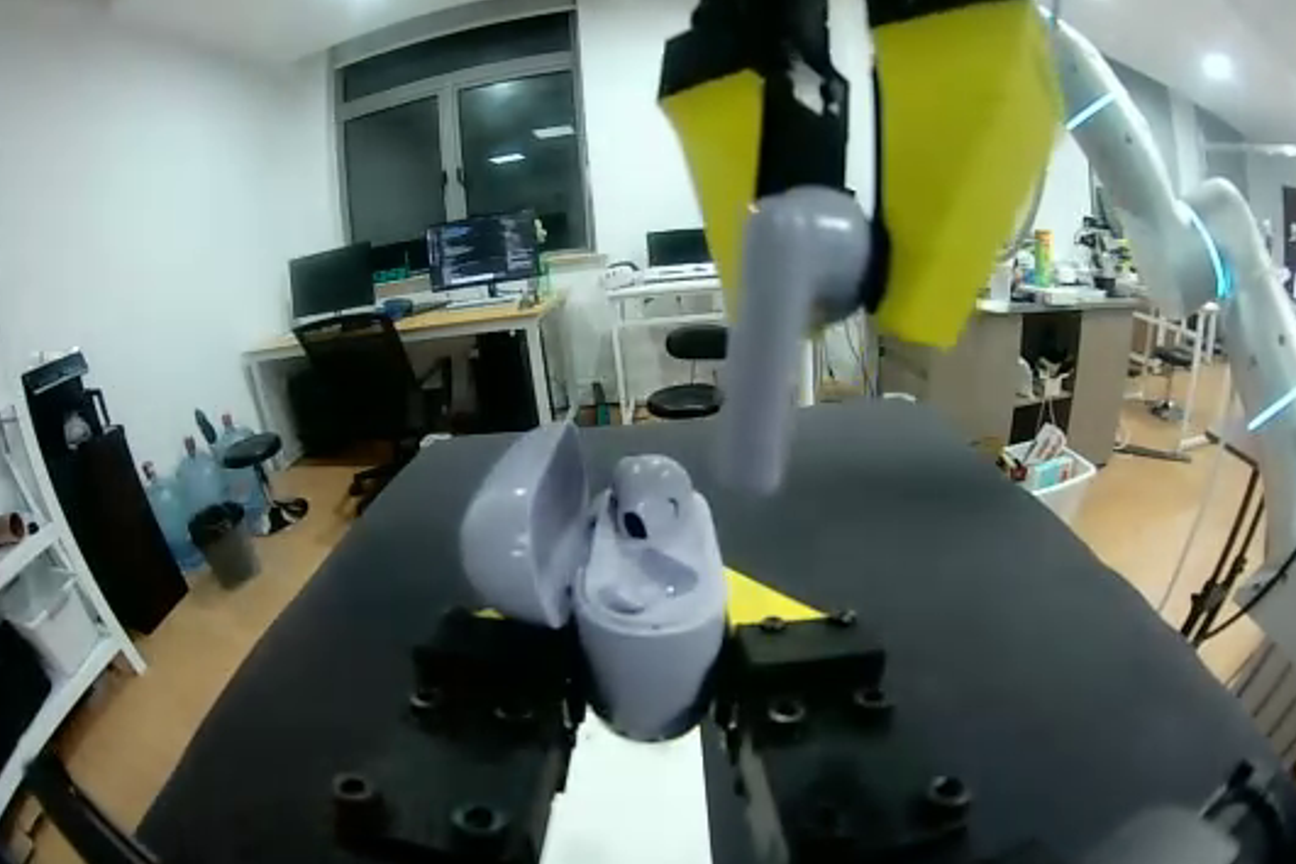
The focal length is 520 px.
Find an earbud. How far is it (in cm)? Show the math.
Position in the image: (655, 489)
Edges: (648, 539), (655, 454)
Span in the image = √((655 − 648)² + (539 − 454)²) = 85 px
Real span ≈ 1.6 cm
Depth = focal length × real span ÷ span in the image = 520 × 1.6 ÷ 85 = 9.8 cm
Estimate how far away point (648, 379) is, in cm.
261.4
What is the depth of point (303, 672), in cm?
25.7
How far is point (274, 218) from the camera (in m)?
2.273
